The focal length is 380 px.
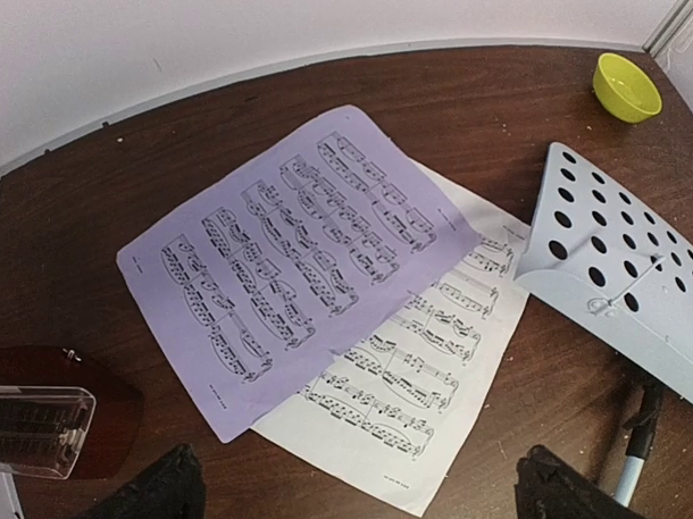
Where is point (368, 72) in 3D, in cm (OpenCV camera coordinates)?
(2.6, -22.6, 42.4)

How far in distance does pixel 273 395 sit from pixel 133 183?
266 millimetres

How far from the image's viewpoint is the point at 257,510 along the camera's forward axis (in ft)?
0.87

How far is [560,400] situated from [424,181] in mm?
252

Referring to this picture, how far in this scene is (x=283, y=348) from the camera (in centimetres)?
31.2

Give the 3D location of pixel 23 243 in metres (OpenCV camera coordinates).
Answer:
(-0.377, -0.023, 0.337)

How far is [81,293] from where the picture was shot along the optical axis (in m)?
0.32

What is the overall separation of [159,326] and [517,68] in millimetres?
531

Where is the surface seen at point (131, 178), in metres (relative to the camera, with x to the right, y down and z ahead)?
(-0.234, -0.089, 0.366)

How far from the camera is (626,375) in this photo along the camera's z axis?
31.2 centimetres

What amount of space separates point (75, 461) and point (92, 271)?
7.46 inches

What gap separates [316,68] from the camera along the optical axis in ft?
1.39

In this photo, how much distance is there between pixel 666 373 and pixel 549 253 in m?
0.14

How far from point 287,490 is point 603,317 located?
0.28m

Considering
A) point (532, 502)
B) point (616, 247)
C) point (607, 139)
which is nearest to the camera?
point (532, 502)

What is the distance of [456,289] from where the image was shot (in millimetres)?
336

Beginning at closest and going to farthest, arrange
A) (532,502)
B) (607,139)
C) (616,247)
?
(532,502)
(616,247)
(607,139)

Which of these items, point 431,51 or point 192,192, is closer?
point 192,192

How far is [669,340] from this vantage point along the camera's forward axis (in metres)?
0.25

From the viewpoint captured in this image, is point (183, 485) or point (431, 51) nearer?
point (183, 485)

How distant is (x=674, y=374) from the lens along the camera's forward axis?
21.1 cm

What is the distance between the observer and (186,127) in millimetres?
390

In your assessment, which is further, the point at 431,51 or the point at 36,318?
the point at 431,51
